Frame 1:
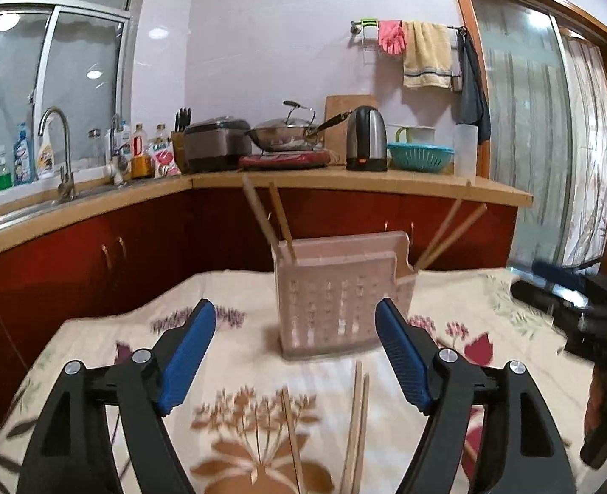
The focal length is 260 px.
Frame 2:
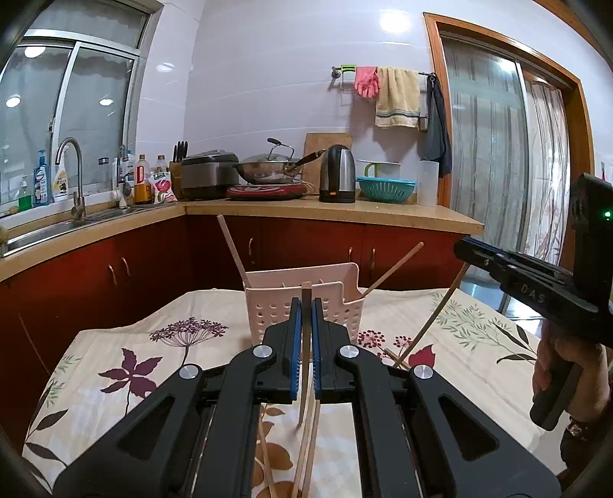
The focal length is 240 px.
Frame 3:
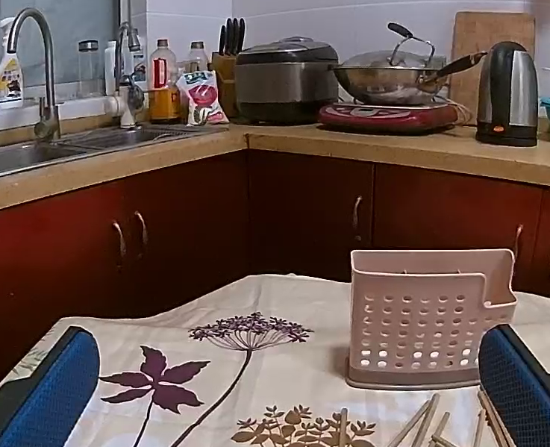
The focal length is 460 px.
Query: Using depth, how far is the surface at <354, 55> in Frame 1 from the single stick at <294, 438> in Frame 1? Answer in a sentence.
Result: In the real scene, the surface at <354, 55> in Frame 1 and the single stick at <294, 438> in Frame 1 are separated by 1.423 meters, point to point.
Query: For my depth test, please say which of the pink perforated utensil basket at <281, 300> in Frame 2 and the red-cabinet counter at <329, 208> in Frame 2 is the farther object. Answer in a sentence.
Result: Between the red-cabinet counter at <329, 208> in Frame 2 and the pink perforated utensil basket at <281, 300> in Frame 2, the one that lies farther from the camera is the red-cabinet counter.
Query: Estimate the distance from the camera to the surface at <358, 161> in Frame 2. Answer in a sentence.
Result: Along the camera's viewing axis, the surface at <358, 161> in Frame 2 is 1.086 meters out.
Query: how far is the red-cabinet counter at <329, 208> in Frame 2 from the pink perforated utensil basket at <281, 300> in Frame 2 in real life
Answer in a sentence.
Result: Between the pink perforated utensil basket at <281, 300> in Frame 2 and the red-cabinet counter at <329, 208> in Frame 2, the distance is 0.484 meters.
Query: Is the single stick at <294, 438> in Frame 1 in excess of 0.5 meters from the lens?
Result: No
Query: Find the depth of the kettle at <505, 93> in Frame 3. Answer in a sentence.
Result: Seen from the camera, the kettle at <505, 93> in Frame 3 lies at a depth of 0.873 meters.
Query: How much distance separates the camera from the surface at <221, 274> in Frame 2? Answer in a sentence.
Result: The camera's distance to the surface at <221, 274> in Frame 2 comes out to 0.948 meters.
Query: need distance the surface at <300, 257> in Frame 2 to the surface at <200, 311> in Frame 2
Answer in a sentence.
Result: The real-world distance between the surface at <300, 257> in Frame 2 and the surface at <200, 311> in Frame 2 is approximately 0.401 meters.
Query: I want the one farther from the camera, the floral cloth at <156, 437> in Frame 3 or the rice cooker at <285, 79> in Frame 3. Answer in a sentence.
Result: Of the floral cloth at <156, 437> in Frame 3 and the rice cooker at <285, 79> in Frame 3, the one with the larger depth is the rice cooker.
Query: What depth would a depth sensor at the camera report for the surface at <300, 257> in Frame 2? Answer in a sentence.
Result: The camera's distance to the surface at <300, 257> in Frame 2 comes out to 0.820 meters.
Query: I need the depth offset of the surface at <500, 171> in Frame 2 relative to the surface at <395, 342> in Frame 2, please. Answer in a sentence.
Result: The depth gap between the surface at <395, 342> in Frame 2 and the farther surface at <500, 171> in Frame 2 is 0.773 meters.
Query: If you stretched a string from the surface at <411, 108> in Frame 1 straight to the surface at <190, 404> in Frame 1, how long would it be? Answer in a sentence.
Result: Going straight from the surface at <411, 108> in Frame 1 to the surface at <190, 404> in Frame 1 covers 1.319 meters.
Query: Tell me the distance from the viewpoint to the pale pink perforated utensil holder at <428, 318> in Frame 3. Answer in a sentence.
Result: Along the camera's viewing axis, the pale pink perforated utensil holder at <428, 318> in Frame 3 is 0.453 meters out.
